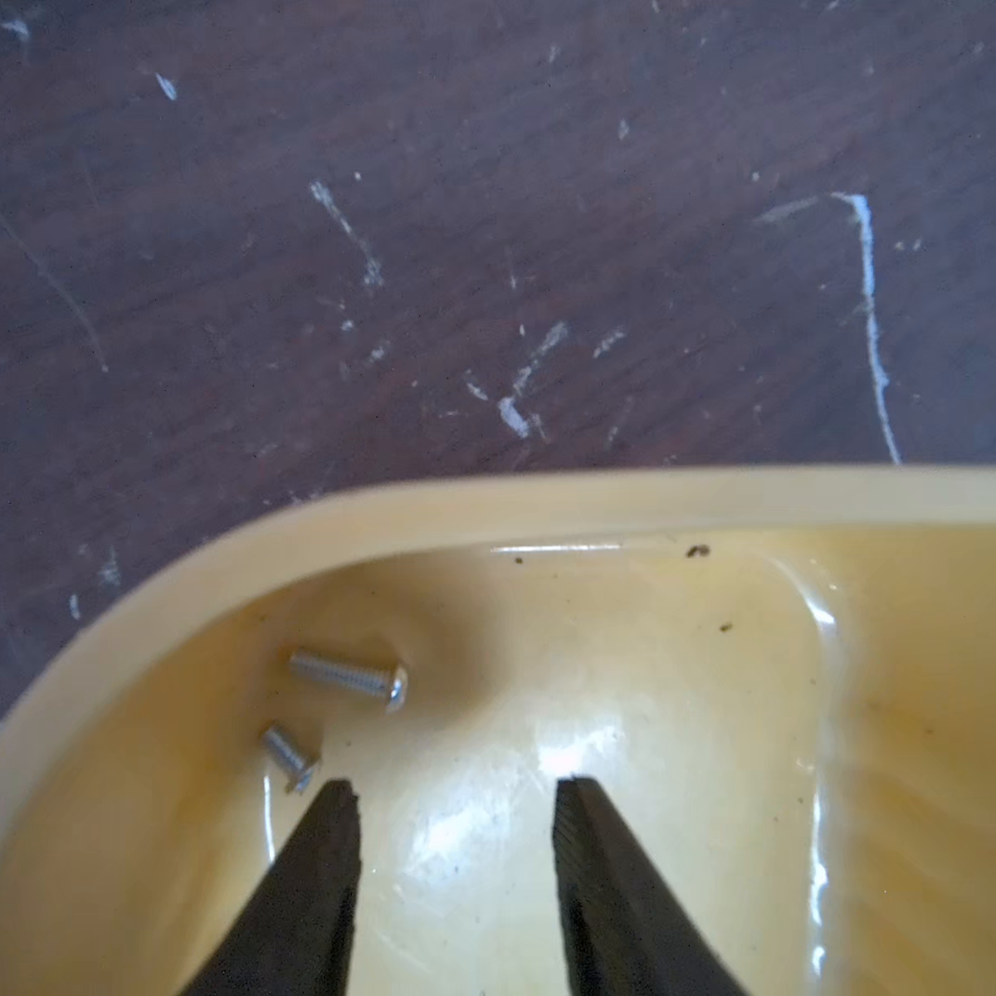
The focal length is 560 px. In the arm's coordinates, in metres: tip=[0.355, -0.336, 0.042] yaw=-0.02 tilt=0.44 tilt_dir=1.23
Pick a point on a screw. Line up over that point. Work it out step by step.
Screw: at (380, 682)
Where the gripper would land: (432, 734)
Offset right in the picture ~ -0.011 m
Offset up in the picture ~ 0.012 m
Picture right, in the arm's axes = (cos(yaw), sin(yaw)) = (cos(-0.02), sin(-0.02)) = (1.000, -0.020)
Picture up, in the arm's axes = (-sin(yaw), cos(yaw)) = (0.020, 1.000)
Move = offset right * picture right + offset up * picture up = -0.011 * (1.000, -0.020) + 0.012 * (0.020, 1.000) = (-0.011, 0.012) m
Goal = tip + move = (0.355, -0.336) + (-0.011, 0.012) = (0.344, -0.324) m
Length of the move = sqrt((-0.011)**2 + 0.012**2) = 0.016 m
Lined up already (within 0.02 m)? 0.016 < 0.02, so yes
